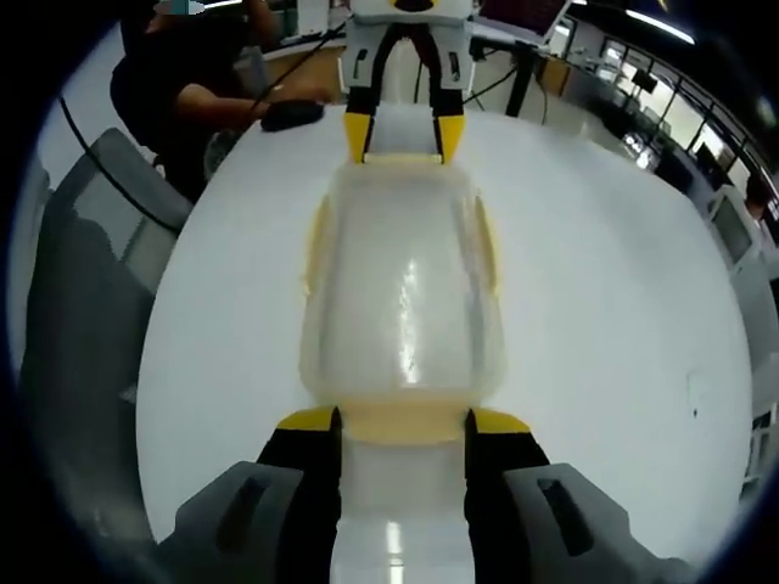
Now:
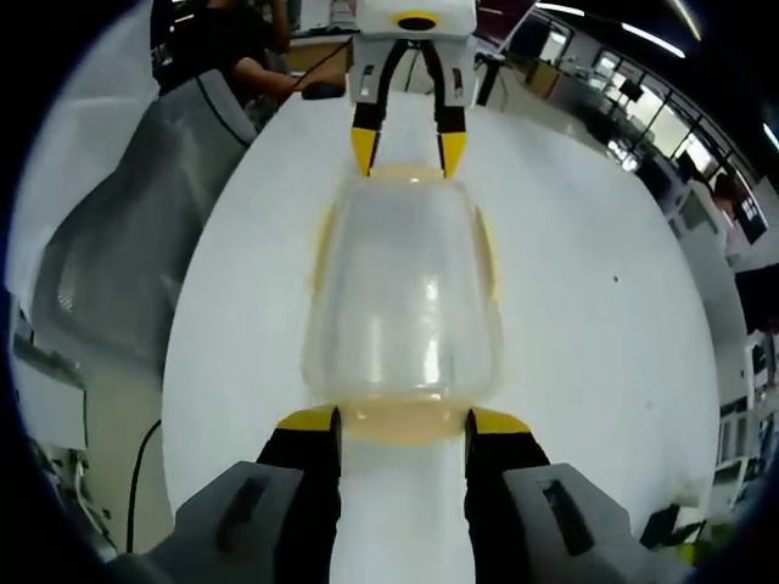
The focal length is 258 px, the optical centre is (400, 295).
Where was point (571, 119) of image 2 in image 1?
[586, 115]
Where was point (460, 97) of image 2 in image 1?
moved
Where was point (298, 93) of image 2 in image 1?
[258, 121]
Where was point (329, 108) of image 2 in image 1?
[293, 148]
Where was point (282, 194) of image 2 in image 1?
[208, 373]
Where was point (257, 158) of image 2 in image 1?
[179, 271]
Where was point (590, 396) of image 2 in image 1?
out of view
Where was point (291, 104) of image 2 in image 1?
[245, 143]
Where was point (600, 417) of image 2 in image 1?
out of view
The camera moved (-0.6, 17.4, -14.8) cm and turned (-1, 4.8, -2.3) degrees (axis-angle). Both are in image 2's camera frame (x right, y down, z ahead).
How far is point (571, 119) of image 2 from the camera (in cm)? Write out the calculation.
Match in image 1: (586, 115)
Lens distortion: too large to triangulate
Depth by eye ≈ 288.4 cm
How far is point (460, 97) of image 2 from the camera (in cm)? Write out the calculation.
Match in image 1: it moved, so can't triangulate
Depth by eye ≈ 15.0 cm
